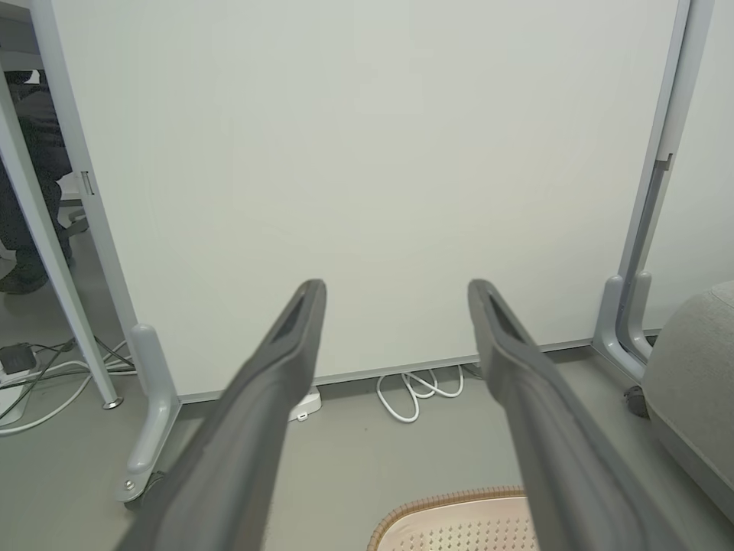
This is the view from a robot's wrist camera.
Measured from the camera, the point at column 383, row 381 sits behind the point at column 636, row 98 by 269 mm.
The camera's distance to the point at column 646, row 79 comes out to 601 mm.
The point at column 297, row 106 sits 571 mm from the camera.
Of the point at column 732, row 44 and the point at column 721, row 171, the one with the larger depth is the point at column 721, row 171.
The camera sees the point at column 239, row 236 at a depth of 647 mm.
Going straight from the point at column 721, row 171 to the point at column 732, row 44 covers 246 mm.
